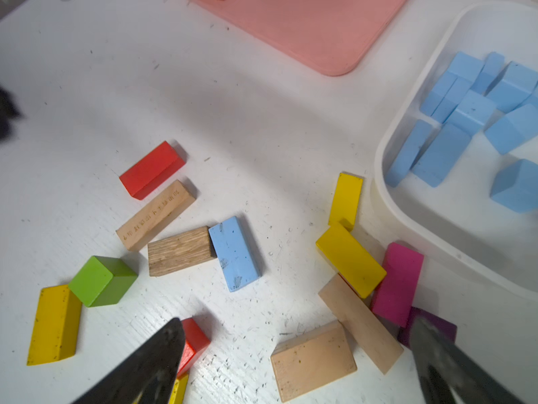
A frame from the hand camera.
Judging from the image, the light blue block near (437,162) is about 6.4 cm long.
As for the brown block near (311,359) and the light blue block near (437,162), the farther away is the light blue block.
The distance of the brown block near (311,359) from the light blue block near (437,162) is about 20.2 cm.
